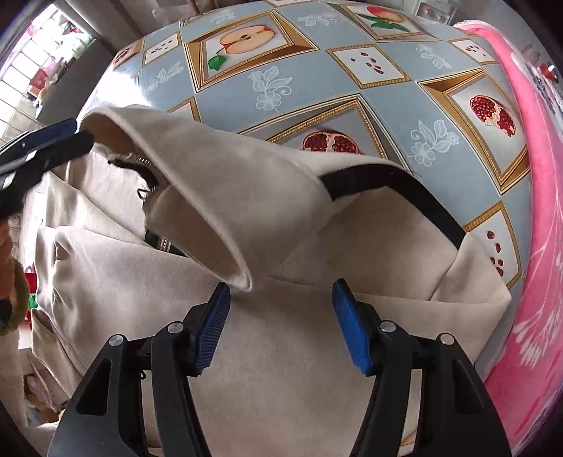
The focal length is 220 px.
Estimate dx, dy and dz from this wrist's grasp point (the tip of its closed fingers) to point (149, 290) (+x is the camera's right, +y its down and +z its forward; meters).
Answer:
(-0.096, 0.006, 0.005)

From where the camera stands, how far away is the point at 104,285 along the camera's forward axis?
13.8cm

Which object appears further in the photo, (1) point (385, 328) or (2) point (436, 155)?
(2) point (436, 155)

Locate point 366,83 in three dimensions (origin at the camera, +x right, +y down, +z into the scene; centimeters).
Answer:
(8.4, -14.4, 16.0)

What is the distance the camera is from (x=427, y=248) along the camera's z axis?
123mm

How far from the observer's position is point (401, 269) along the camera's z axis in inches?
4.94

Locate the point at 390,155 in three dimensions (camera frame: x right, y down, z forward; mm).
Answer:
(89, -62, 149)

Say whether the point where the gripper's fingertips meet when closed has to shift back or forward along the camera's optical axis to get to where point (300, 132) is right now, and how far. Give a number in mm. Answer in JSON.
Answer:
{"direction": "forward", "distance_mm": 30}

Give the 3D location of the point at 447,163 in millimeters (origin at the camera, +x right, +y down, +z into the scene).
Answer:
(143, -59, 136)

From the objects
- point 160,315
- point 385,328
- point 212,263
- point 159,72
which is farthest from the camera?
point 159,72

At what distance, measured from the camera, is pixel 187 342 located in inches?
2.74

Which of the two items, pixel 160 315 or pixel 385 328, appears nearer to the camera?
pixel 385 328

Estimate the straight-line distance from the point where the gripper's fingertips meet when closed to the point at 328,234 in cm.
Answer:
4.7

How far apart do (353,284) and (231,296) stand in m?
0.077

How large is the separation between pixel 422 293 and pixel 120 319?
22.8cm

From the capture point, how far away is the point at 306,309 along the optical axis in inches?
4.86

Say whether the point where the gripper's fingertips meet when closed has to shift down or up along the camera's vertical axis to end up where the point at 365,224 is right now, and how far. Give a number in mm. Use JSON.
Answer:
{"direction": "up", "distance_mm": 41}

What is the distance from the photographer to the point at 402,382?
4.6 cm

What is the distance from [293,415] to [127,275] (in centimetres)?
16.1

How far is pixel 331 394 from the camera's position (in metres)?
0.108

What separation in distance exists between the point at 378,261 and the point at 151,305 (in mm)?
161

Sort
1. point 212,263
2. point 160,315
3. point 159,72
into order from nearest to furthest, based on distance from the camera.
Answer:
point 212,263, point 160,315, point 159,72

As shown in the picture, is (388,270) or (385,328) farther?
(388,270)

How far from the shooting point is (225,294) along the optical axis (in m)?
0.110

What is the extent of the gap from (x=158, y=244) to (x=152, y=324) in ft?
0.201

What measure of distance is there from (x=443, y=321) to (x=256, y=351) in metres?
0.127

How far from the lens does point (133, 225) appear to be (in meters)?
0.154
